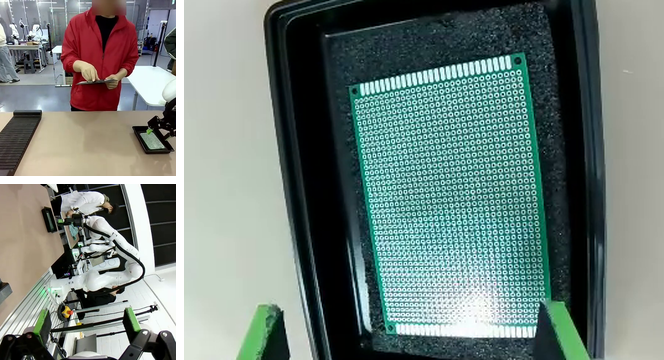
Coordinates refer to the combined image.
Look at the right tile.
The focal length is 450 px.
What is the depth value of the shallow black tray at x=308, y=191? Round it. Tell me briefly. The shallow black tray at x=308, y=191 sits about 20 centimeters away.
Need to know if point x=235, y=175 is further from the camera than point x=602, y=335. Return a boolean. True
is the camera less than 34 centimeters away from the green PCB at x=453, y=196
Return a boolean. True
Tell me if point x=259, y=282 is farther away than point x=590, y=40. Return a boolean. True
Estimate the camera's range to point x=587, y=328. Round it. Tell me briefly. Its depth is about 17 centimeters.
